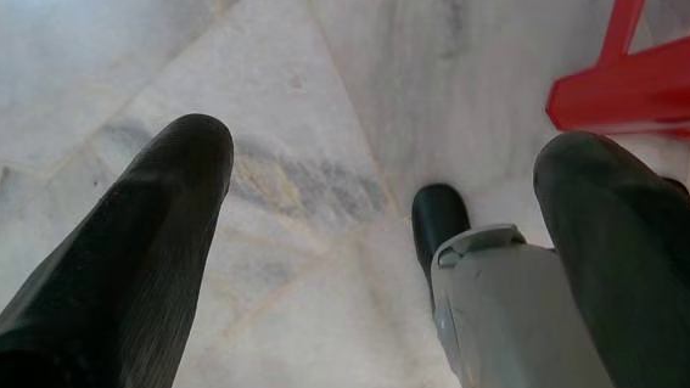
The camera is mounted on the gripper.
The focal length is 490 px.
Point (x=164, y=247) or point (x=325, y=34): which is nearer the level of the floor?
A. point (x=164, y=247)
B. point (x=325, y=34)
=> B
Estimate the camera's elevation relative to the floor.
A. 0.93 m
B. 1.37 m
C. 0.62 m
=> C
